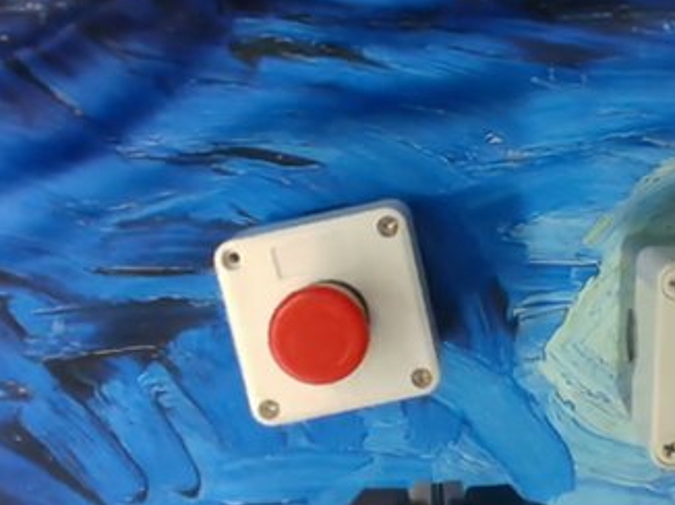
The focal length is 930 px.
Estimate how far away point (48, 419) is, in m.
0.422
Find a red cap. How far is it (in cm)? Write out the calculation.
Position in the image: (319, 319)
Opposite edges: (270, 333), (369, 333)
Span in pixels = 369 - 270 = 99 px
True span: about 3.3 cm
Depth = focal length * true span / span in pixels = 930 * 3.3 / 99 = 31.0 cm
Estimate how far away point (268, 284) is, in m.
0.342
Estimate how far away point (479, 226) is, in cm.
40.4
